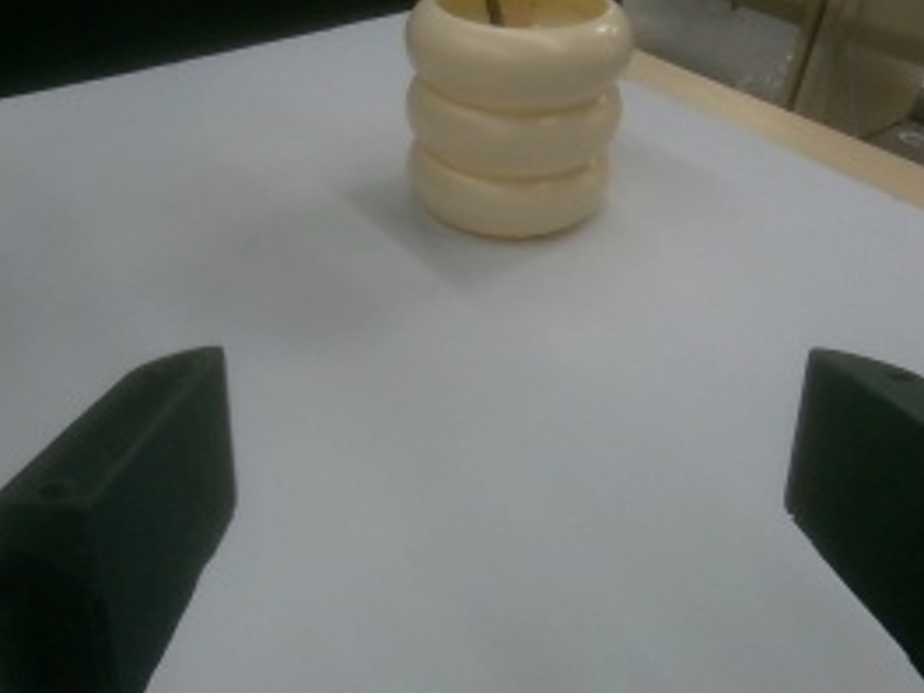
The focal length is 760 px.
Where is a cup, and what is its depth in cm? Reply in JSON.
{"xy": [516, 99], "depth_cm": 31.3}
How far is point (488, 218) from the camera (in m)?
0.350
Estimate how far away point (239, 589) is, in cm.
22.3
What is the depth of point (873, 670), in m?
0.208
